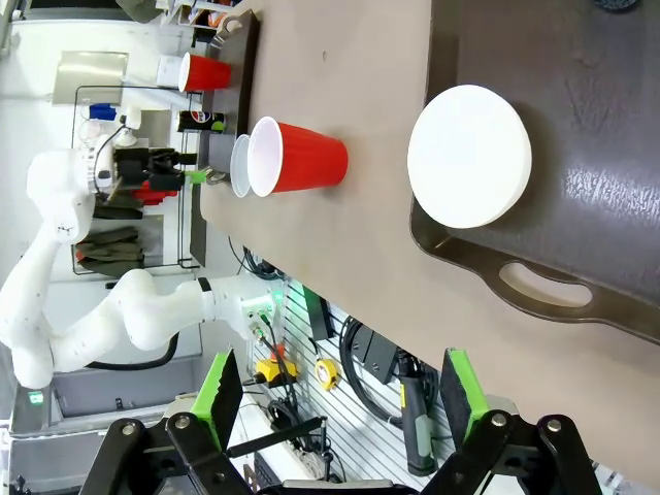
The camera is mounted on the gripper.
Q1. If this photo were cropped to just its left half, would most of the tray at <575, 66> survive the crop?
(A) no
(B) yes
A1. (A)

Q2. Of the statements the red cup at <290, 157> is nearer or the dark can at <191, 121> is nearer, regarding closeness to the lens, which one holds?
(A) the red cup is nearer
(B) the dark can is nearer
A2. (A)

Q3. If the photo were mistakenly rotated 180 degrees and then flipped top-to-bottom, which side of centre would the dark can at <191, 121> be on, left or right?
(A) left
(B) right
A3. (B)

